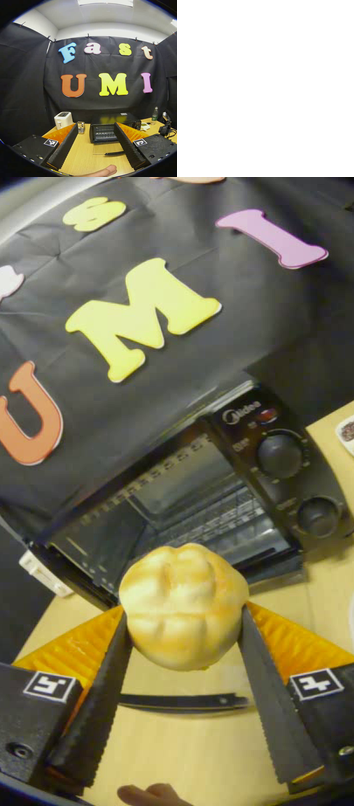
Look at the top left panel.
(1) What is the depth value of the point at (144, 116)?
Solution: 724 millimeters
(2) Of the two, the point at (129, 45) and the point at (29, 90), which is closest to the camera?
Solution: the point at (29, 90)
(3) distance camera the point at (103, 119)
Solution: 478 millimeters
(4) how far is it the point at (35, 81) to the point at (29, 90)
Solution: 132 millimeters
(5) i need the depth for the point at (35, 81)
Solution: 704 millimeters
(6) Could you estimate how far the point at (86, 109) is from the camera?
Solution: 808 millimeters
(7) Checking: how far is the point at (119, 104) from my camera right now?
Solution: 779 millimeters
